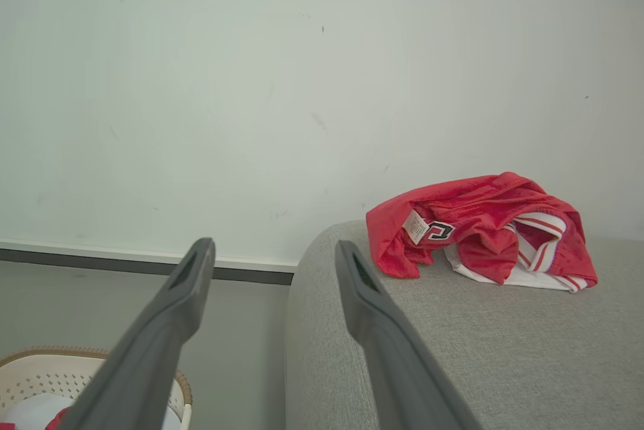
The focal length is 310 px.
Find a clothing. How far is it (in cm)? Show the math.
Pixel: (511, 228)
Edge pixels: (479, 280), (487, 176)
Size in the image = sqrt((487 - 479)^2 + (280 - 176)^2) = 104 px
True size ≈ 11.2 cm
Distance from the camera = focal length * true size / size in the image = 310 * 11.2 / 104 = 33.4 cm
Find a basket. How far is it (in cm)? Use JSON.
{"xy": [52, 369], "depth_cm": 45.2}
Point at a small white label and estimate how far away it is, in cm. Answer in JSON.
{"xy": [417, 227], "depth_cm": 31.8}
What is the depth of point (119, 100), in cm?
60.8
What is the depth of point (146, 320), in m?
0.07
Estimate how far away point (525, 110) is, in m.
0.59
